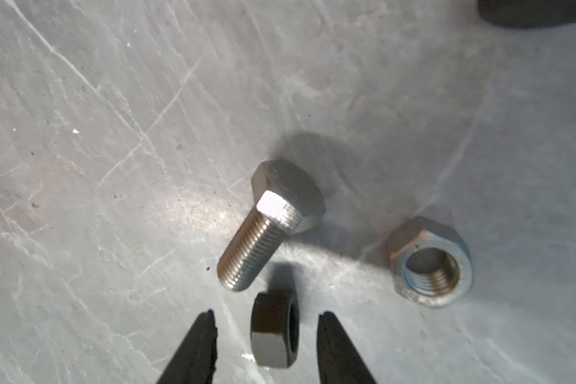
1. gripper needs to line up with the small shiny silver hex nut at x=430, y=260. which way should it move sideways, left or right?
right
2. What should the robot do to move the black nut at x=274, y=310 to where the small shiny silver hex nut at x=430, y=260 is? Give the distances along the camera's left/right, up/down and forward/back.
right 53 mm / up 20 mm / back 9 mm
